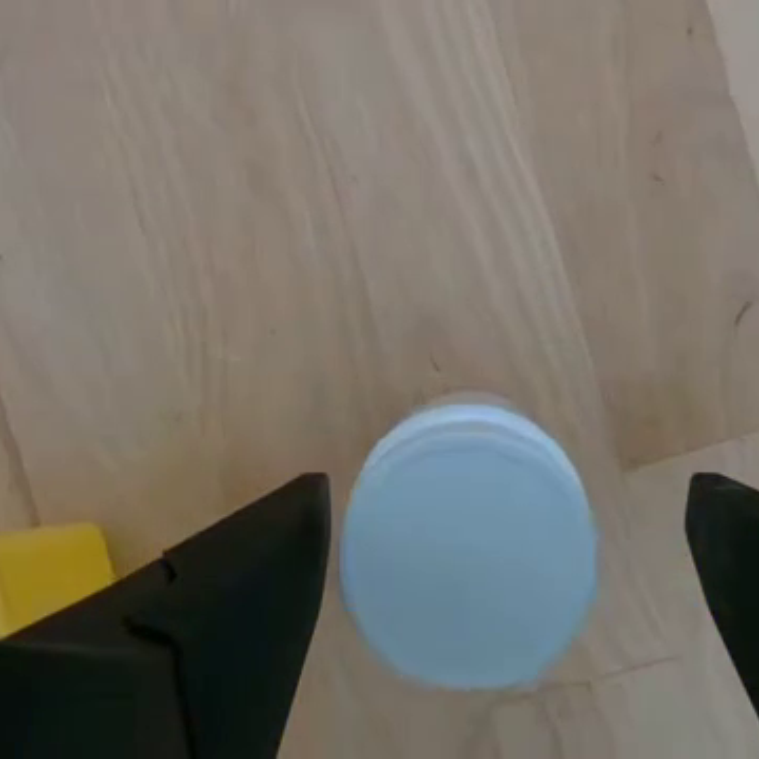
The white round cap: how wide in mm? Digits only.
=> 37
